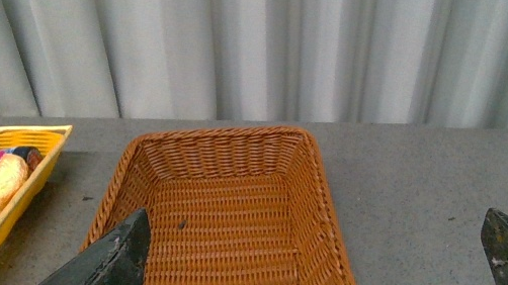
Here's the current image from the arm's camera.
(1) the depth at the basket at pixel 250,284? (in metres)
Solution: around 0.397 m
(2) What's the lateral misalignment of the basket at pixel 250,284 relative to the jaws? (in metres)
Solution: left by 0.033 m
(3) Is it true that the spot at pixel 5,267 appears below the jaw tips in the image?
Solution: yes
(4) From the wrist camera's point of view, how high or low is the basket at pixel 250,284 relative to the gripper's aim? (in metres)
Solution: down by 0.262 m
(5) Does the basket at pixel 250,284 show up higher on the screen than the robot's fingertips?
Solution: no
